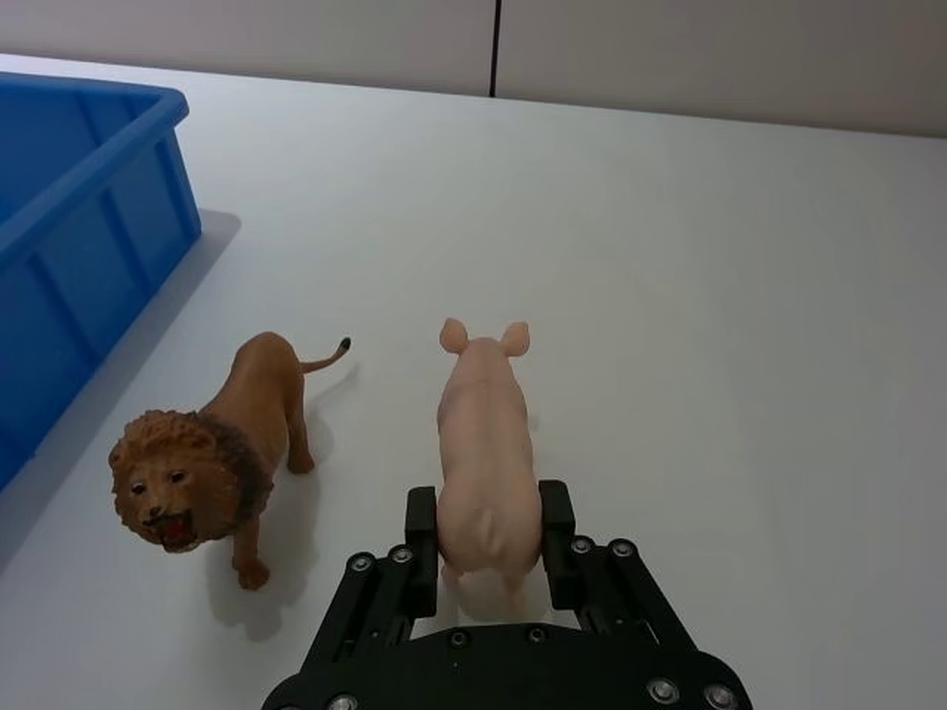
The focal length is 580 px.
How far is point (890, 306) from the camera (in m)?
0.306
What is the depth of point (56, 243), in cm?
20.8
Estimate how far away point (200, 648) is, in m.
0.169
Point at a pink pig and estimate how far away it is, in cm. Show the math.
Position in the image: (481, 445)
Endpoints: (440, 457), (533, 456)
Apparent span = sqrt((533 - 440)^2 + (457 - 456)^2) = 93 px
True span ≈ 2.7 cm
Distance from the camera = focal length * true span / apparent span = 580 * 2.7 / 93 = 16.8 cm
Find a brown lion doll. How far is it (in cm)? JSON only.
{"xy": [209, 460], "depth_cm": 14.4}
